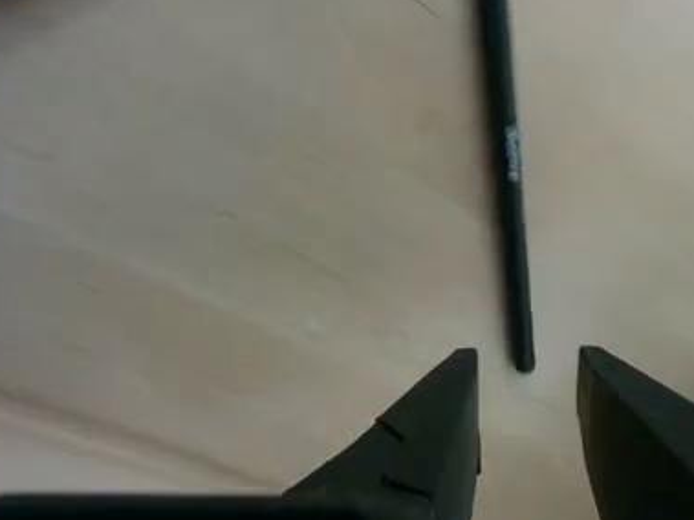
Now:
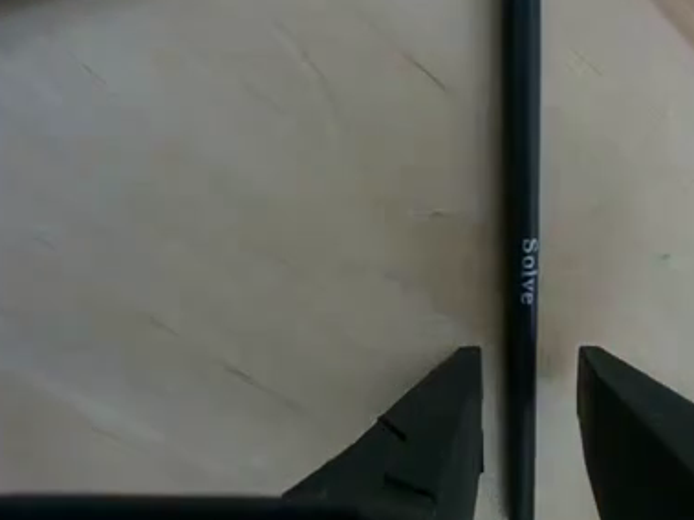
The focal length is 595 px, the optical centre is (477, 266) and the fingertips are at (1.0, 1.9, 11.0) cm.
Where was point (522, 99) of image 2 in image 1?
[496, 18]
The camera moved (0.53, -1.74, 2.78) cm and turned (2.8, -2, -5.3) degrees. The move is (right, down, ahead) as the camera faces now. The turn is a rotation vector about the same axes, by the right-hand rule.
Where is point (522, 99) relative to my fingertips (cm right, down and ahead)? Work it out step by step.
Match in image 1: (496, 18)
Lens distortion: small
Corrected for the turn = (496, 18) rotated by (-2.8, 2, 5.3) degrees = (537, 55)
Parallax in y = 55 - 99 = -44 px
Pixels from centre = 55 - 266 = -211 px
Depth = (focal length * move down - pixels from centre * move ahead) / parallax = (595 * (-1.74) - (-211) * 2.78) / (-44) = (-1035.3 - (-586.58)) / (-44) = -448.72 / (-44) = 10.2 cm
Right of the camera = (x - centre x) * depth / focal length = (522 - 477) * 10.2 / 595 = 0.8 cm
Down from the camera = (y - centre y) * depth / focal length = (99 - 266) * 10.2 / 595 = -2.9 cm
From the fingertips = (right, down, depth) - fingertips = (0.8, -2.9, 10.2) - (1.0, 1.9, 11.0) = (-0.2, -4.8, -0.8) cm
Between the fingers? no
